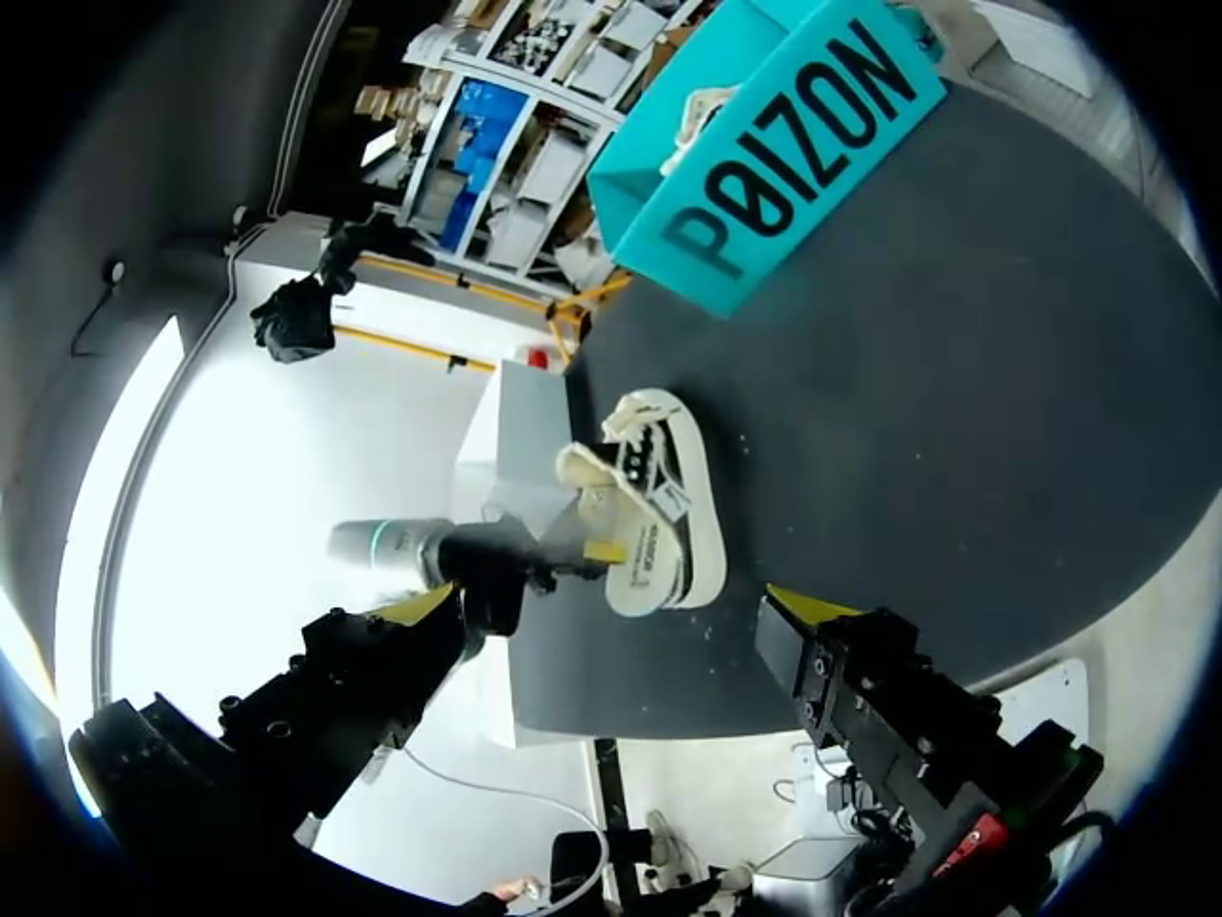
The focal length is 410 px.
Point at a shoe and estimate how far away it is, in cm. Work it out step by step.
Position in the image: (642, 482)
Opposite edges: (593, 528), (709, 482)
Apparent size = sqrt((709 - 593)^2 + (528 - 482)^2) = 125 px
Actual size: about 12.4 cm
Distance from the camera = focal length * actual size / apparent size = 410 * 12.4 / 125 = 40.7 cm
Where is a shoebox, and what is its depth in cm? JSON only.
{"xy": [778, 161], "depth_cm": 26.4}
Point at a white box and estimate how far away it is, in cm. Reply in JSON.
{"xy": [558, 163], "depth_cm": 173.6}
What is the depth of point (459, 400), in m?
2.20
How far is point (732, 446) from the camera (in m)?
0.39
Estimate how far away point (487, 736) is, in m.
1.33
